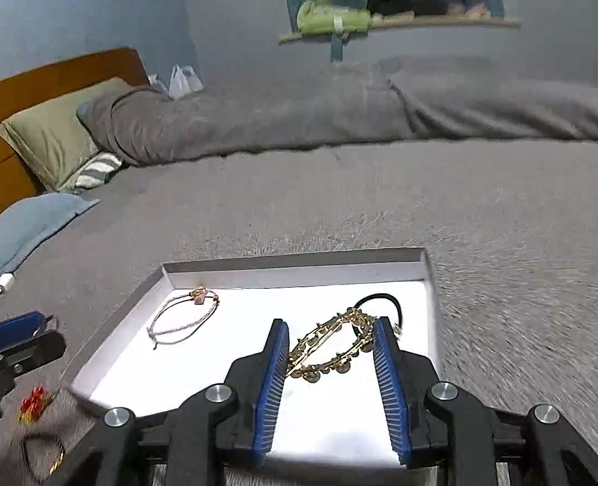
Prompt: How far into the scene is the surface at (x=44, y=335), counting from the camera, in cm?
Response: Estimated at 16.1 centimeters.

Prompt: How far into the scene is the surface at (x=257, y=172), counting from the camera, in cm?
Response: Estimated at 68.1 centimeters.

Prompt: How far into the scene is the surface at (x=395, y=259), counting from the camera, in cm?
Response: Estimated at 29.0 centimeters.

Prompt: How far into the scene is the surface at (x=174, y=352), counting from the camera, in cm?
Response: Estimated at 29.2 centimeters.

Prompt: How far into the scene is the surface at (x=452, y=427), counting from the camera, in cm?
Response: Estimated at 5.9 centimeters.

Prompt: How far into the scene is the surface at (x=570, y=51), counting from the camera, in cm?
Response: Estimated at 142.7 centimeters.

